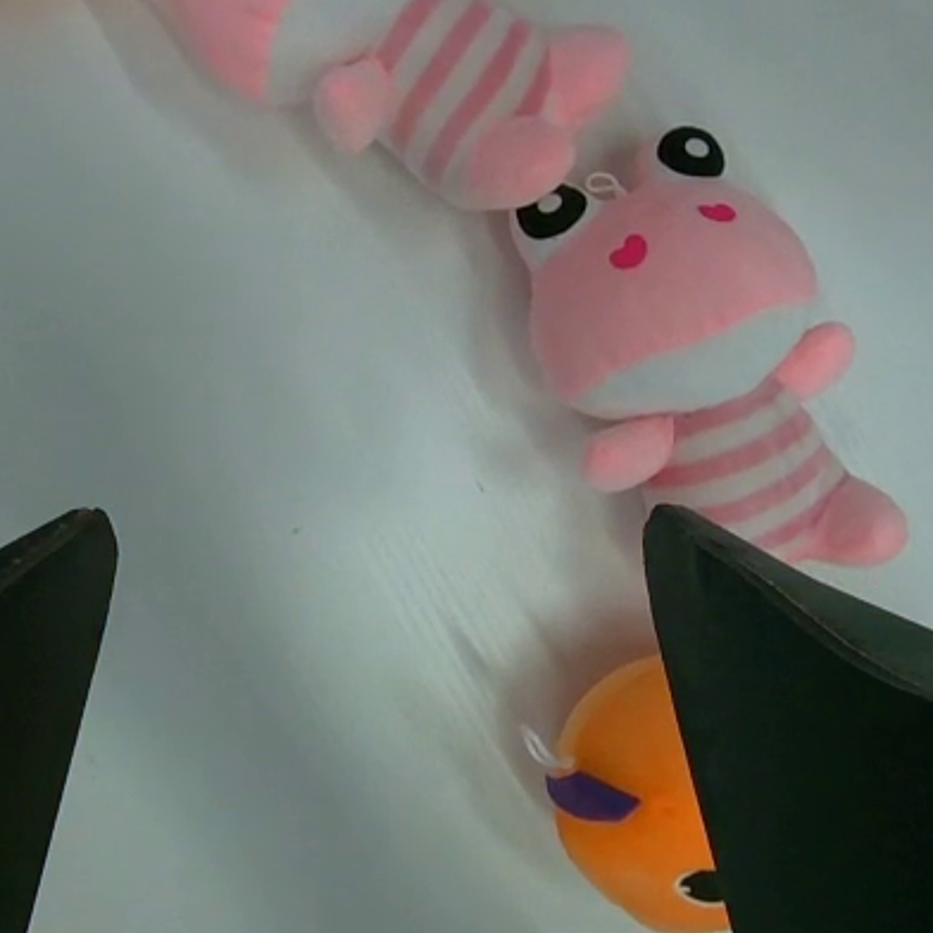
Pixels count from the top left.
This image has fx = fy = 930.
Lateral offset direction of the orange shark plush seen at 620,786 relative to the TCP: left or right? Use a full sentence.
Relative to the gripper, the orange shark plush seen at 620,786 is on the right.
What is the remaining forward travel for the fingers to reach the orange shark plush seen at 620,786 (centimetres)? Roughly is fine. Use a full sentence.
Along the tool axis, the orange shark plush seen at 620,786 sits beyond the tool tip by 4 centimetres.
